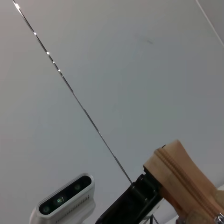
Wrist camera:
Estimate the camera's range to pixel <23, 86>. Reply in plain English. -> Looks like 70.8cm.
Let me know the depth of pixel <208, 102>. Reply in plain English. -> Roughly 74.7cm.
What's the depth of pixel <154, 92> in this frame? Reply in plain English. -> It's roughly 73.5cm from the lens.
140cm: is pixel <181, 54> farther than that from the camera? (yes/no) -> no
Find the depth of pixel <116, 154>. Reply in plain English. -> I'd say 73.3cm.
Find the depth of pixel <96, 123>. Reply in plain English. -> Close to 72.6cm.
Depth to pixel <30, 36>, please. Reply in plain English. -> The camera is 70.5cm from pixel <30, 36>.
